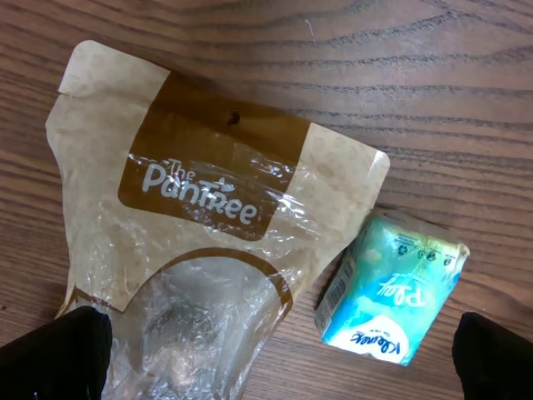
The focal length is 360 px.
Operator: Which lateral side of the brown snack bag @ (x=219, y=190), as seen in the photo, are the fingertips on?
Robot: right
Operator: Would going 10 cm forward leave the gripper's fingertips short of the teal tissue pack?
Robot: nope
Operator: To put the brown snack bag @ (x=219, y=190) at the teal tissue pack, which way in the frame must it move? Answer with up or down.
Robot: down
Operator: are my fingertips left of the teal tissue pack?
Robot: yep
